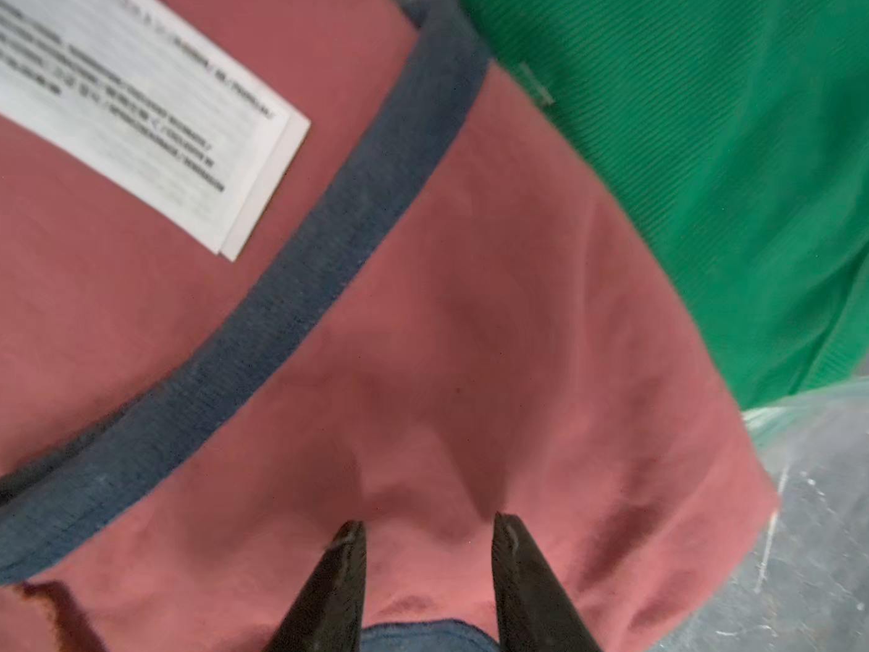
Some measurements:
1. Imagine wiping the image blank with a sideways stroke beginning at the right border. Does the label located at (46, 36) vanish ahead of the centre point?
No
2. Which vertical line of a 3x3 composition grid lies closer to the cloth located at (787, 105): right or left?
Right
